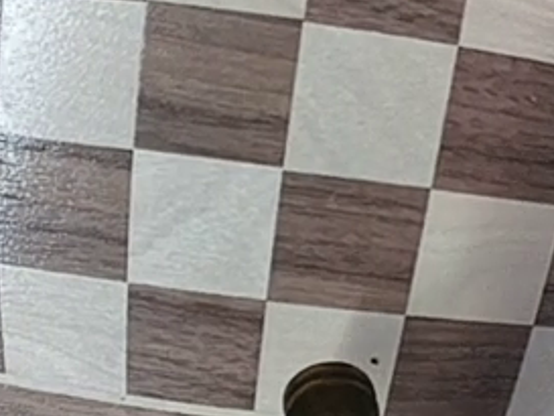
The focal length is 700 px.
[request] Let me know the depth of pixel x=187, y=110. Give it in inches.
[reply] That's 5.3 in.
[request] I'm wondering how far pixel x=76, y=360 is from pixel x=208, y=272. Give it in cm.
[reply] My estimate is 4.0 cm.
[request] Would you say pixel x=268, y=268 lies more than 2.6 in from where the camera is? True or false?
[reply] true
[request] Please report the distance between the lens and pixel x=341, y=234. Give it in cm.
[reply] Approximately 14.4 cm.
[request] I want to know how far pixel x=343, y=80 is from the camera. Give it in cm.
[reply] Close to 13.3 cm.
